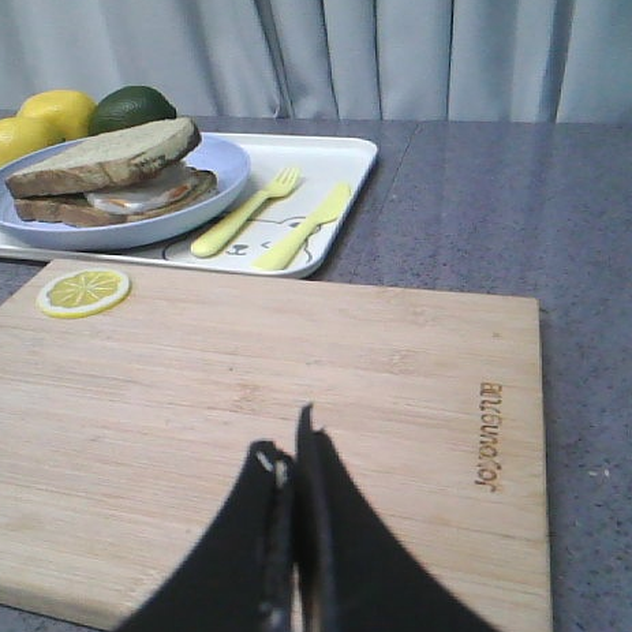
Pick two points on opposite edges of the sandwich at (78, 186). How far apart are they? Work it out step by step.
Physical span ≈ 13.7 cm
Edge pixels: (15, 202), (183, 162)
Span in the image = sqrt((183 - 15)^2 + (202 - 162)^2) = 173 px
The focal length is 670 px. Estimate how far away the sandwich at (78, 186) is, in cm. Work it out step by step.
Distance from the camera = focal length * physical span / span in the image = 670 * 13.7 / 173 = 53.1 cm
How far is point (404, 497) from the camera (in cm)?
28.1
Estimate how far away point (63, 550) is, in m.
0.273
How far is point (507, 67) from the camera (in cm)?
69.3
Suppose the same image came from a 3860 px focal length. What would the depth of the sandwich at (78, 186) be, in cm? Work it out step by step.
Distance from the camera = focal length * physical span / span in the image = 3860 * 13.7 / 173 = 305.7 cm
